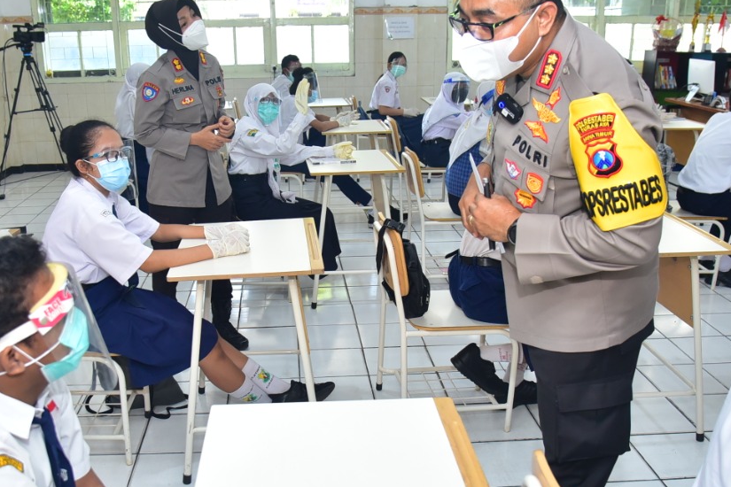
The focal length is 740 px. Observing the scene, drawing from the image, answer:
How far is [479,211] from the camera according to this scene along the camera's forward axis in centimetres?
162

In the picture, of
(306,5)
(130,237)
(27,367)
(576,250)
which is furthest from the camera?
(306,5)

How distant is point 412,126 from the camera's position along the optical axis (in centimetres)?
665

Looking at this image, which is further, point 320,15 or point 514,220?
point 320,15

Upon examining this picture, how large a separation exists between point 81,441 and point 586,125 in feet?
3.78

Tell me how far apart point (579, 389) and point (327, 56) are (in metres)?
7.14

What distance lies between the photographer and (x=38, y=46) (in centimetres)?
788

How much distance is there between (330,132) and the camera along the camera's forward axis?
18.6 ft

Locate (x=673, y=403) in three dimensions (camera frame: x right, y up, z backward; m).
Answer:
(1.22, -0.64, -3.00)

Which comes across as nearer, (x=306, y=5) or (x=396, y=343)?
(x=396, y=343)

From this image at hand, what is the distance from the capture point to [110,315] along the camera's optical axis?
2446 millimetres

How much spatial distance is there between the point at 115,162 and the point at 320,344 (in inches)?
57.2

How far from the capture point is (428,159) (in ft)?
20.1

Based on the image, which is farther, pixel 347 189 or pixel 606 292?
pixel 347 189

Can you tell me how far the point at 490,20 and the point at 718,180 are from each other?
3.17 meters

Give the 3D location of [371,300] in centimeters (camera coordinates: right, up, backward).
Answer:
(3, -32, -412)

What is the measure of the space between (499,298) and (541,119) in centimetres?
112

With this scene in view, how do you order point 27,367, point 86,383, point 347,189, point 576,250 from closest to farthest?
point 27,367 < point 576,250 < point 86,383 < point 347,189

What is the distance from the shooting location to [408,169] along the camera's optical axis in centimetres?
432

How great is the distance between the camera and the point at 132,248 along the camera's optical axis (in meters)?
2.39

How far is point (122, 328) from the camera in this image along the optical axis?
2.44m

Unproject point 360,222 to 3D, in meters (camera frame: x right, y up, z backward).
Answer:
(-0.05, 0.16, -5.77)

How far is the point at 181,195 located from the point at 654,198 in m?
2.39
